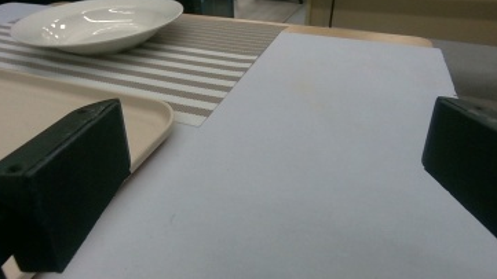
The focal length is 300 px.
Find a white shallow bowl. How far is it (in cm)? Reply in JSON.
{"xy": [97, 22], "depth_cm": 45.6}
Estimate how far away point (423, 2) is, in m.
1.35
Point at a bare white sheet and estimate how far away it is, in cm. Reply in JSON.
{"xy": [335, 140], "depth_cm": 23.4}
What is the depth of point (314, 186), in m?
0.20
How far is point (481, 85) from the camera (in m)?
1.71
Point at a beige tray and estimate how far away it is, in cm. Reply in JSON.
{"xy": [46, 105], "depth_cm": 27.8}
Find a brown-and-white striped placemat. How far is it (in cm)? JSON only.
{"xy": [190, 63], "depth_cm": 35.6}
